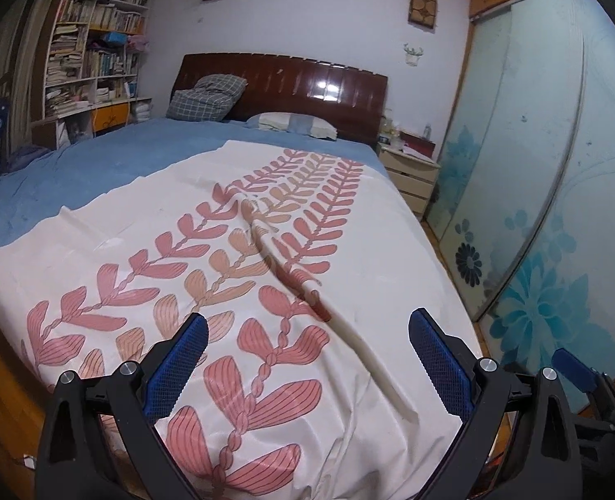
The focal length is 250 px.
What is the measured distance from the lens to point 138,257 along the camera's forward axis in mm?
330

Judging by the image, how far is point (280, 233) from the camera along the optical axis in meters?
0.470

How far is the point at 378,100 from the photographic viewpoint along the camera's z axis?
1648 mm

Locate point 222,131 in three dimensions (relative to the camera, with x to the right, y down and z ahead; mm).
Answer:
(-480, -667, 1257)

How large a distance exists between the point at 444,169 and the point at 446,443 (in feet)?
6.690

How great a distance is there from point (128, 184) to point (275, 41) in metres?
1.811

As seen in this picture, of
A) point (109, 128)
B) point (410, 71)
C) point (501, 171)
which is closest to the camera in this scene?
point (501, 171)

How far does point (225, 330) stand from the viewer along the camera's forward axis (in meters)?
0.254

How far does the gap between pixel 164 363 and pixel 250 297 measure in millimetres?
243

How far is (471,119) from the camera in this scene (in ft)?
4.418

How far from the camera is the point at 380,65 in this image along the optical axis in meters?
1.563

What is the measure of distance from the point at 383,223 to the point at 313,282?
341mm

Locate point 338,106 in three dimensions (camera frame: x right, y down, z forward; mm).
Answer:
(235, -1076, 1683)

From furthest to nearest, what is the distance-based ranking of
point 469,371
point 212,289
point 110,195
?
point 110,195
point 212,289
point 469,371

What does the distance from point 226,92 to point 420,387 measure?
1.963m

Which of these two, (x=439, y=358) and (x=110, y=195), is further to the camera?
(x=110, y=195)

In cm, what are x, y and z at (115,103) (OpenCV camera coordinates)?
(-152.6, -116.2, 132.0)

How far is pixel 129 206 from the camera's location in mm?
460

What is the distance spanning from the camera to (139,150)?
831mm

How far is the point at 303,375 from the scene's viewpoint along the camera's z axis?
0.204 m

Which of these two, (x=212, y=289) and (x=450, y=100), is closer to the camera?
(x=212, y=289)

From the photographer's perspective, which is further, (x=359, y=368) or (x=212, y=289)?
(x=212, y=289)

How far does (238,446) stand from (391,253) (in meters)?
0.410
